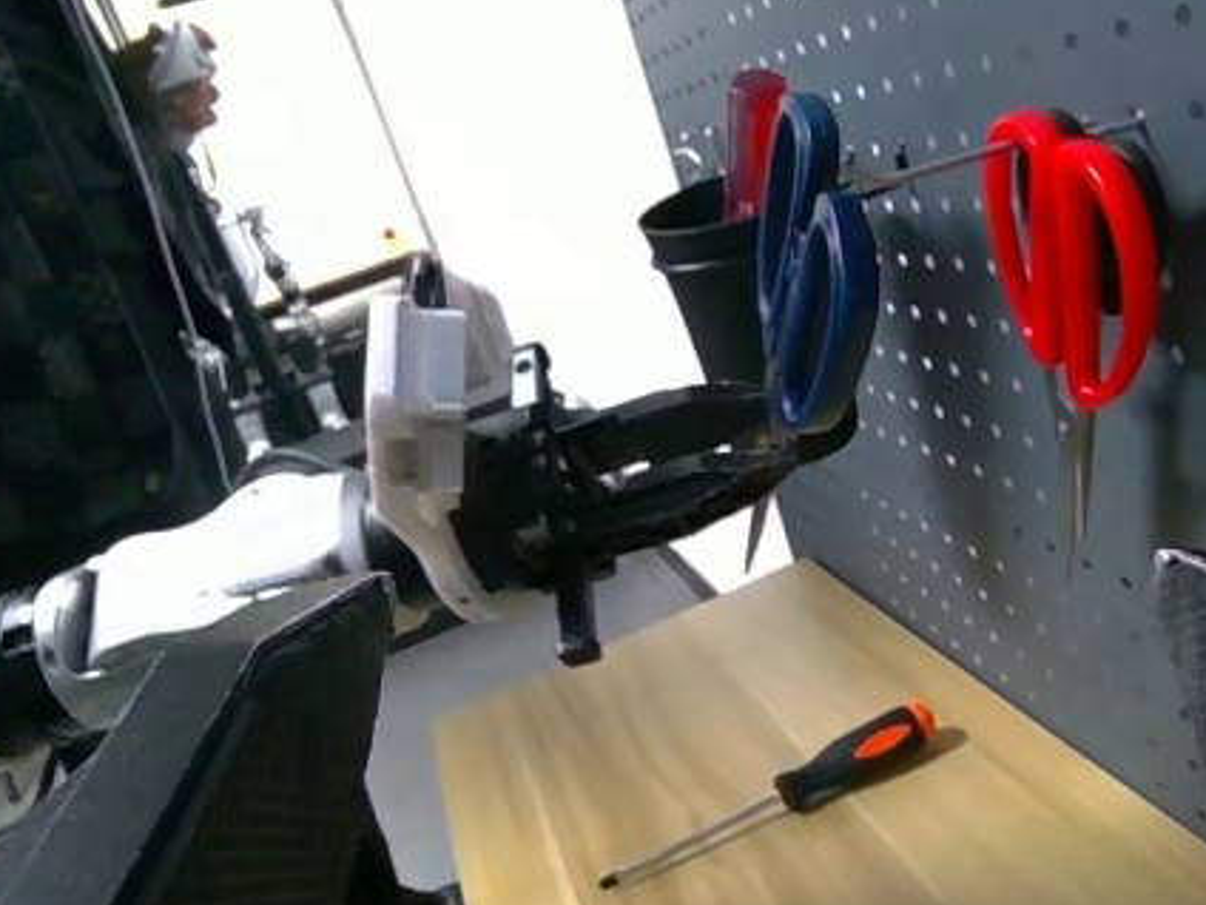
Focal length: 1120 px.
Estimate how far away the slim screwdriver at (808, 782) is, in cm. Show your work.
Actual span ≈ 17.4 cm
Edges: (615, 887), (933, 716)
Apparent span = √((933 - 615)² + (887 - 716)²) = 361 px
Depth = focal length · actual span / apparent span = 1120 · 17.4 / 361 = 54.0 cm
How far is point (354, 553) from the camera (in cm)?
35.3
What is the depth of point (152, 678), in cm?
7.5
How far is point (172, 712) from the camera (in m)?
0.071
